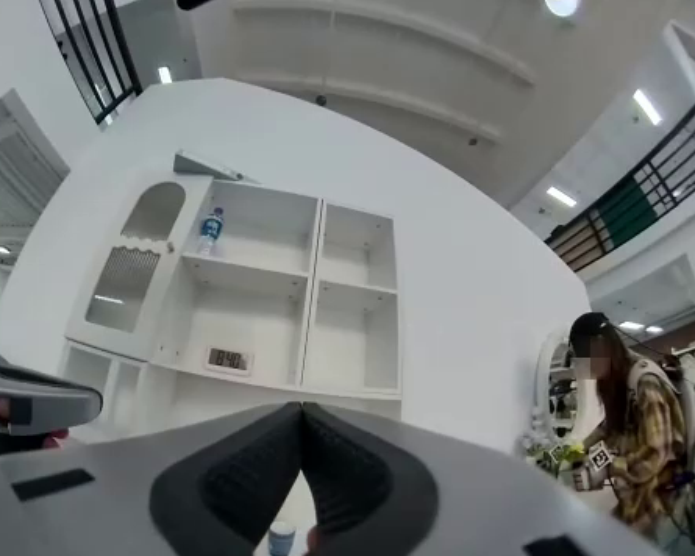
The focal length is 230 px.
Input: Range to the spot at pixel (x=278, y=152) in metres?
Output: Approx. 1.2 m
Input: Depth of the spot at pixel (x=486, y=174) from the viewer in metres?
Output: Approx. 4.5 m
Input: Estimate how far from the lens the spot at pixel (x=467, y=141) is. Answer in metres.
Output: Approx. 4.5 m
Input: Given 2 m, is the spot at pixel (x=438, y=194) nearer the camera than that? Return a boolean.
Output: True
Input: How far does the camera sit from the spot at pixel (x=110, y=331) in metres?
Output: Approx. 0.4 m
